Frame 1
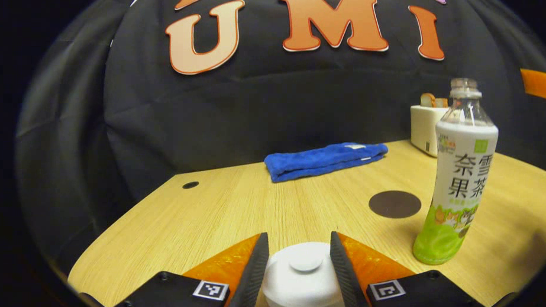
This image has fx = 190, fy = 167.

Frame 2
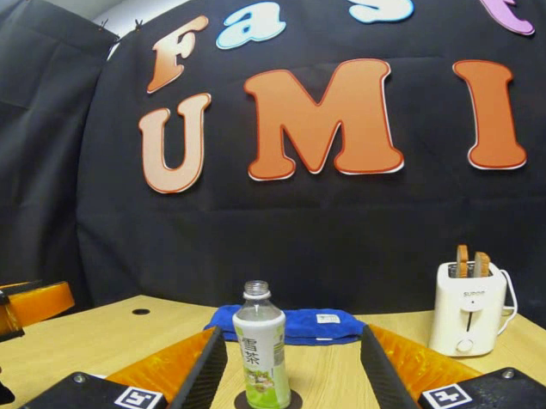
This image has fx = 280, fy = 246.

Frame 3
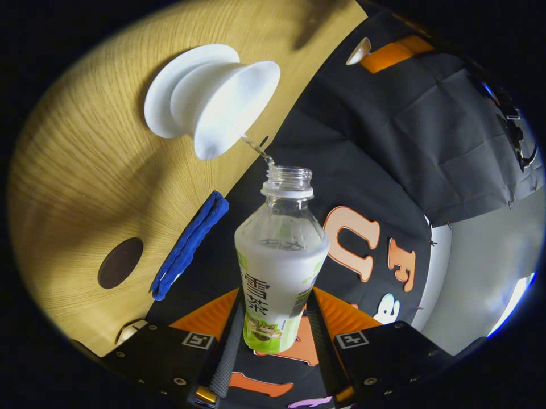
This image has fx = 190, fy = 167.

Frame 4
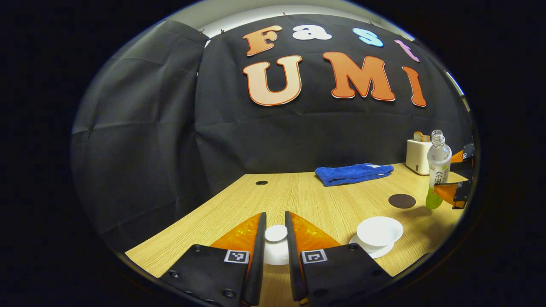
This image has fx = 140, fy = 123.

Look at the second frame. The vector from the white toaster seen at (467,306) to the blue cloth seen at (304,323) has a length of 0.315m.
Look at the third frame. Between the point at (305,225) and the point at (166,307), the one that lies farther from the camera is the point at (166,307).
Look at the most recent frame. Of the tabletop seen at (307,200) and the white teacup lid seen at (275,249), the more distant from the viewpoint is the tabletop.
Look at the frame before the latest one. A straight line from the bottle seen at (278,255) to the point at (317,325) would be 0.061m long.
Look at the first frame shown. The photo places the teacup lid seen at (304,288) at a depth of 0.100m.
